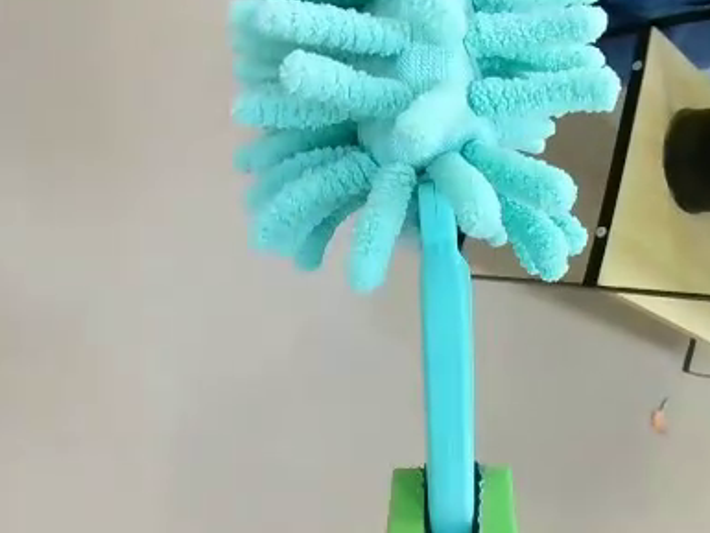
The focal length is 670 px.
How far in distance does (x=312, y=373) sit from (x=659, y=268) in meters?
0.27

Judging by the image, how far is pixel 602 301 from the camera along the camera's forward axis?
654 millimetres

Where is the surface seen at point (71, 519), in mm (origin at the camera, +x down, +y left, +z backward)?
(167, 198, -407)

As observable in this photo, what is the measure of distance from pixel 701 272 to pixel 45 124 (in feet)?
1.60

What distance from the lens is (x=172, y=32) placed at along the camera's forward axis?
42.8 cm

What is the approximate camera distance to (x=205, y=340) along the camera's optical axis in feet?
1.49

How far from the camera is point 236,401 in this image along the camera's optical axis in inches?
18.39

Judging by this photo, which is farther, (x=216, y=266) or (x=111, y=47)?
(x=216, y=266)

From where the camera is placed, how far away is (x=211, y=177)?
17.73 inches

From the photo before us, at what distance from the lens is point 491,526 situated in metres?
0.12

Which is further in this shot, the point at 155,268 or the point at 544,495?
the point at 544,495

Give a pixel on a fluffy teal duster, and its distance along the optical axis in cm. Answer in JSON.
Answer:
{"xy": [410, 78], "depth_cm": 12.4}

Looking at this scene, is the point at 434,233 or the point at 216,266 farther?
the point at 216,266

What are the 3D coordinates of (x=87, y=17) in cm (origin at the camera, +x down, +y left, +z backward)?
(-16.6, 17.8, -39.9)

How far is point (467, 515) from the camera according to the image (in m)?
0.12

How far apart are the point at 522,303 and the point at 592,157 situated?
16.7cm

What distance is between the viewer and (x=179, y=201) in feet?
1.45

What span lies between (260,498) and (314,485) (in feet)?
0.15
